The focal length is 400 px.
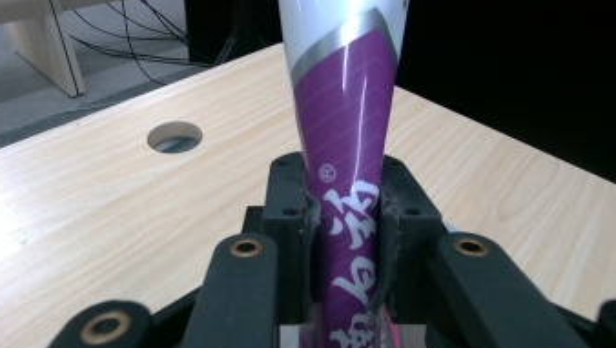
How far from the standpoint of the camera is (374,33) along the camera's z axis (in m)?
0.078

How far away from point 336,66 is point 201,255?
0.219 meters

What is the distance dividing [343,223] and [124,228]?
0.244 metres

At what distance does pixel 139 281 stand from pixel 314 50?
22.2cm

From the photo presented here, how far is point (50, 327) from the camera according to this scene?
0.732 feet

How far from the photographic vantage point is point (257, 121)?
0.395 meters

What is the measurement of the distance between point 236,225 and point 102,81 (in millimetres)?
1578

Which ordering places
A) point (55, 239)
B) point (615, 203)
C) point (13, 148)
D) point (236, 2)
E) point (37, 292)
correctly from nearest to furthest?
point (37, 292), point (55, 239), point (13, 148), point (615, 203), point (236, 2)

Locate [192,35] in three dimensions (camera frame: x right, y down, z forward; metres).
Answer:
(-0.443, -0.530, 1.484)

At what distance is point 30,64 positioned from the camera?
5.382 ft

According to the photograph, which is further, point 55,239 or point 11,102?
point 11,102

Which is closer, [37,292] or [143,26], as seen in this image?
[37,292]

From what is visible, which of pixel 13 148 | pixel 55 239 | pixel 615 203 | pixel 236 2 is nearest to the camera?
pixel 55 239

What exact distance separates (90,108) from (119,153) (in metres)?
1.294

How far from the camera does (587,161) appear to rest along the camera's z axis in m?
0.751

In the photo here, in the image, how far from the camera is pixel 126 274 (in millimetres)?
253

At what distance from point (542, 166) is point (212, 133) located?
0.320 meters

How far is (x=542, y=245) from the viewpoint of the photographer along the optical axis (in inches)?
12.18

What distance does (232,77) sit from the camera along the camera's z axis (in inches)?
18.06

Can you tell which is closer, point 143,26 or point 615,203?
point 615,203

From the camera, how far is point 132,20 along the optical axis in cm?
189.2

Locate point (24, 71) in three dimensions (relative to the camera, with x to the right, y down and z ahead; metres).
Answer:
(-1.173, -0.422, 1.591)

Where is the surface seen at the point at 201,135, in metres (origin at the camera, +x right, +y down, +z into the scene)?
(-0.102, -0.037, 0.377)
